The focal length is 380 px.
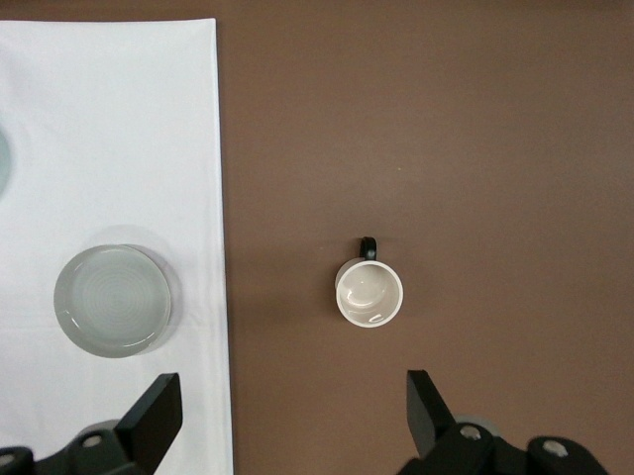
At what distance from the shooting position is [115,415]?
633mm

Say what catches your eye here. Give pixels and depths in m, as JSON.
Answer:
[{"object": "white mug", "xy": [369, 292], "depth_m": 0.617}, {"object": "gray plate", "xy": [113, 300], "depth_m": 0.618}]

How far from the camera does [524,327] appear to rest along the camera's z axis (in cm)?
62.7

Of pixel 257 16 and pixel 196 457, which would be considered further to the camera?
pixel 196 457

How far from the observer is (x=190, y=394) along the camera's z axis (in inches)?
24.76

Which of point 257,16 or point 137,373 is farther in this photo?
point 137,373

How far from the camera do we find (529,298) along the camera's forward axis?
624 mm

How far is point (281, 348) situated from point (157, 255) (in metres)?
0.252

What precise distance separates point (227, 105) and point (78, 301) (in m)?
0.397

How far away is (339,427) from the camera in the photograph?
0.636m

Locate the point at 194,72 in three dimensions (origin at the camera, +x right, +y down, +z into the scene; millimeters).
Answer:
(-194, -259, 593)

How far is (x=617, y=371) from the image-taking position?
634mm

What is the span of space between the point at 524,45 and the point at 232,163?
0.494 m

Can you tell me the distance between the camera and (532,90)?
0.600 metres

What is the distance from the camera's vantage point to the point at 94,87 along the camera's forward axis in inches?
23.36

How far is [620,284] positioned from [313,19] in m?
0.654

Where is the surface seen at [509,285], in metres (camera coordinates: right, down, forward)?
(0.310, 0.076, 0.622)
